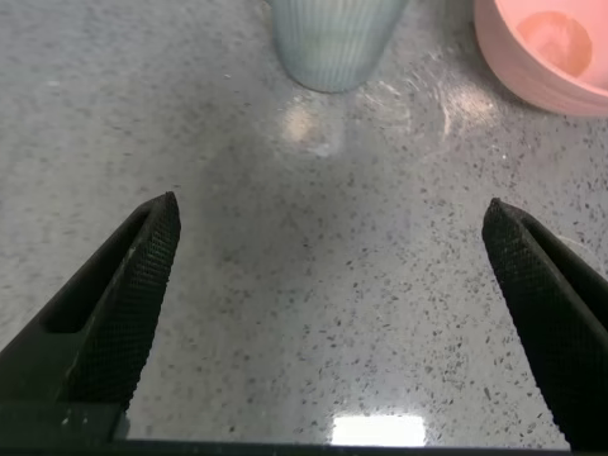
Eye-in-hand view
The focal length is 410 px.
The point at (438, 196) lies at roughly 266 millimetres from the camera.
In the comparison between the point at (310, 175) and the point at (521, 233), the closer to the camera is the point at (521, 233).
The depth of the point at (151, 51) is 282 millimetres.
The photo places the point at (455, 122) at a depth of 275 millimetres.
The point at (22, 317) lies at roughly 249 millimetres from the camera.
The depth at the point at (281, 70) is 279 millimetres.
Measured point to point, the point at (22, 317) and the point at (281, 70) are 231 millimetres apart.
